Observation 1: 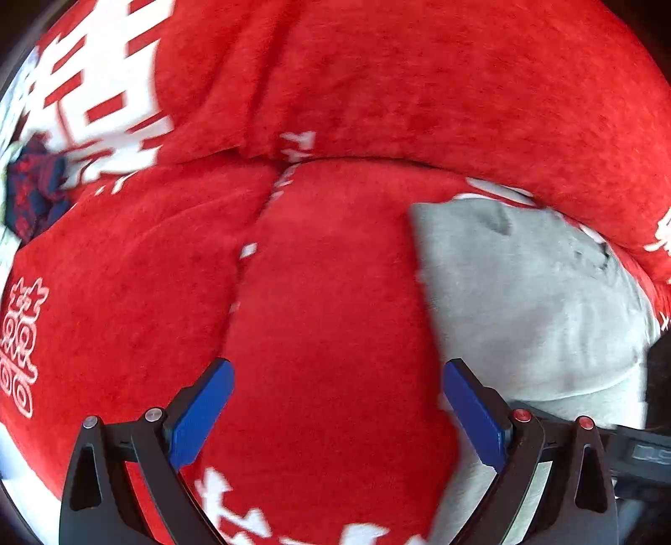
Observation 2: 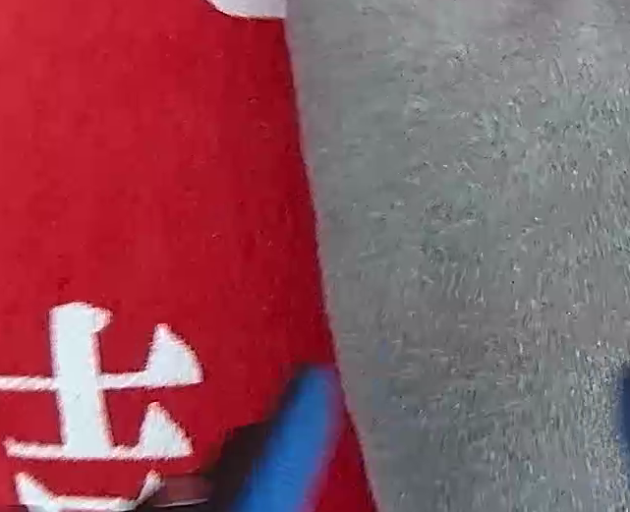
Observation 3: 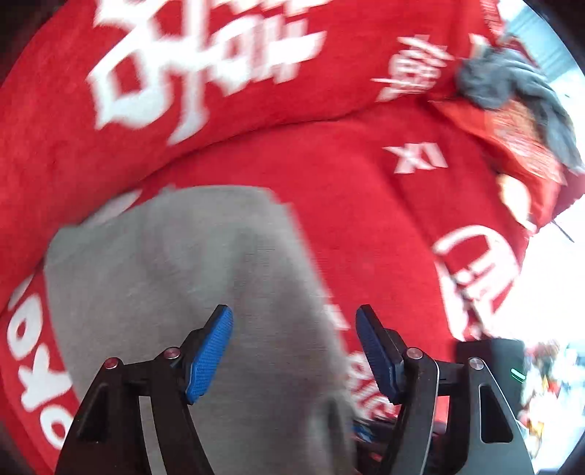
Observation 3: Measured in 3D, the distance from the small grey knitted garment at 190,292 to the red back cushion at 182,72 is 148 mm.
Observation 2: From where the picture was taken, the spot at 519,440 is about 155 mm away.
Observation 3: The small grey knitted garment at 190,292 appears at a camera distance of 132 mm.
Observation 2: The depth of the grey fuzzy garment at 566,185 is 158 mm.
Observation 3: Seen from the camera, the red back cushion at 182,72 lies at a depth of 102 mm.
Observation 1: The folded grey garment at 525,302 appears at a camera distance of 182 mm.
